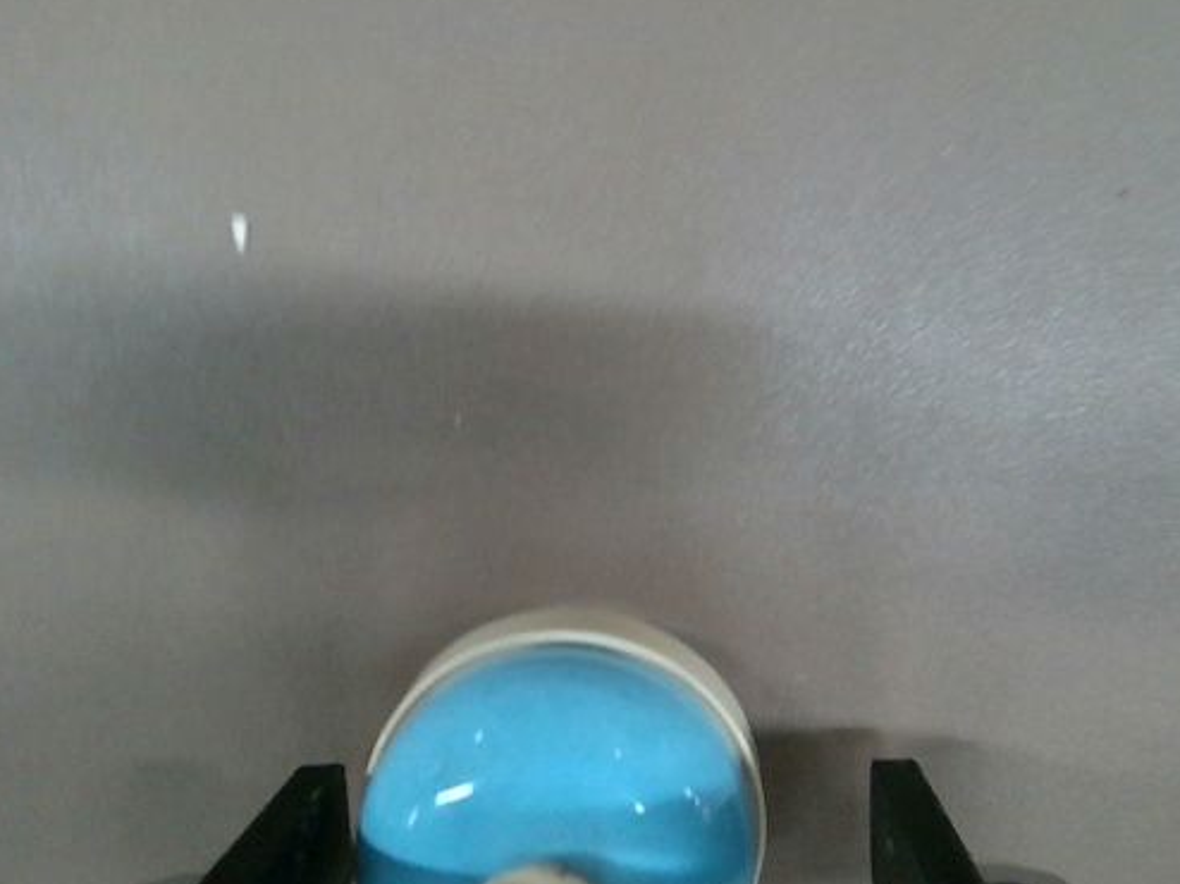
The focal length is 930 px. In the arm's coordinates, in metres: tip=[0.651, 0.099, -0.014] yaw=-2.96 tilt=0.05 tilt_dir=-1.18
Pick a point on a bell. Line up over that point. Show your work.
Bell: at (562, 823)
Going straight down, the gripper lands at: (608, 782)
Error right in the picture ~ -0.002 m
Error up in the picture ~ 0.015 m (measured in the arm's xy plane; from this camera angle, the point appears below the landing spot)
Picture right, in the arm's axes = (cos(yaw), sin(yaw)) = (cos(-2.96), sin(-2.96)) = (-0.984, -0.181)
Picture up, in the arm's axes = (-sin(yaw), cos(yaw)) = (0.181, -0.984)
Move = error right * picture right + error up * picture up = -0.002 * (-0.984, -0.181) + 0.015 * (0.181, -0.984) = (0.005, -0.014) m
Goal = tip + move = (0.651, 0.099) + (0.005, -0.014) = (0.656, 0.085) m
Distance to move = sqrt(0.005**2 + (-0.014)**2) = 0.015 m
Lined up to begin with (within 0.02 m)? 0.015 < 0.02, so yes
